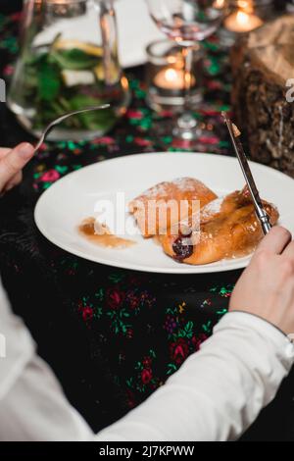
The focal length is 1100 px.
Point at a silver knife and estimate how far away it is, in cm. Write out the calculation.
Location: (248, 175)
Endpoints: (224, 112), (268, 232)
Apparent size = √((268 − 224)² + (232 − 112)²) = 128 px
Real size ≈ 12.4 cm
Depth = focal length × real size ÷ apparent size = 1100 × 12.4 ÷ 128 = 106.6 cm
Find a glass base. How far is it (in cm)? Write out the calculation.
Location: (181, 133)
Endpoints: (152, 129), (211, 136)
Apparent size = √((211 − 152)² + (136 − 129)²) = 59 px
Real size ≈ 7.2 cm
Depth = focal length × real size ÷ apparent size = 1100 × 7.2 ÷ 59 = 134.2 cm
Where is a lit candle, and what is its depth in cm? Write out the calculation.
Location: (171, 79)
Endpoints: (154, 78), (195, 80)
Apparent size = √((195 − 154)² + (80 − 78)²) = 41 px
Real size ≈ 5.3 cm
Depth = focal length × real size ÷ apparent size = 1100 × 5.3 ÷ 41 = 142.2 cm
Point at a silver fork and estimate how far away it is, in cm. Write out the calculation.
Location: (63, 119)
Endpoints: (34, 147), (109, 104)
Apparent size = √((109 − 34)² + (147 − 104)²) = 86 px
Real size ≈ 9.5 cm
Depth = focal length × real size ÷ apparent size = 1100 × 9.5 ÷ 86 = 121.5 cm
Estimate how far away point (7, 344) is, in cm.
83.9
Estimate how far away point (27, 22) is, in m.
1.33
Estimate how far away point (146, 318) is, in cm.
105.4
